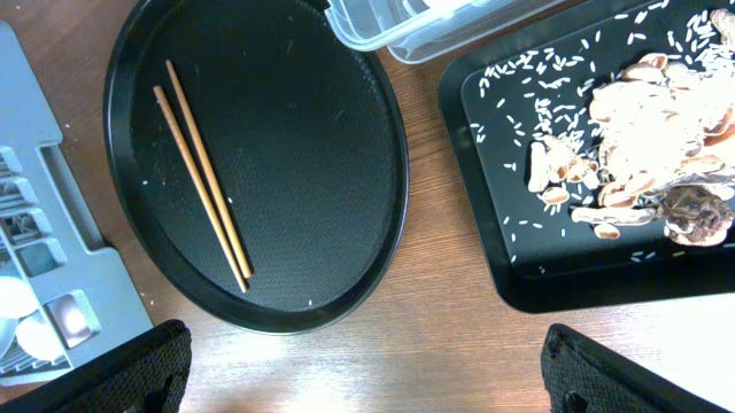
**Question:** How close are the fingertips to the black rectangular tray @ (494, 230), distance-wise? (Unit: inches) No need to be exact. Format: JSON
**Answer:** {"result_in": 9}

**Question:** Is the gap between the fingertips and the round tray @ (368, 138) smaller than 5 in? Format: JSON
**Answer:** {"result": false}

